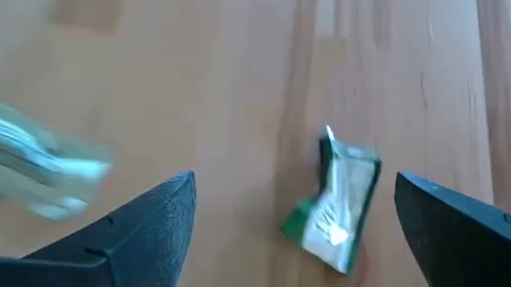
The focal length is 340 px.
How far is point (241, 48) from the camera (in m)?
0.162
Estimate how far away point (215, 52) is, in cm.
16.0
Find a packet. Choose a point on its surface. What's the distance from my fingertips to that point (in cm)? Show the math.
Where the fingertips would meet: pixel (300, 184), depth ≈ 10.9 cm
Packet: pixel (339, 210), depth ≈ 13.7 cm
Ahead = object depth - fingertip depth = 13.7 - 10.9 = 2.8 cm
Right of the fingertips ≈ 1.9 cm
Down from the fingertips ≈ 1.5 cm
Distance = √(ahead² + right² + down²) = √(2.8² + 1.9² + 1.5²) = 3.7 cm
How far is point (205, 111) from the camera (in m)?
0.150
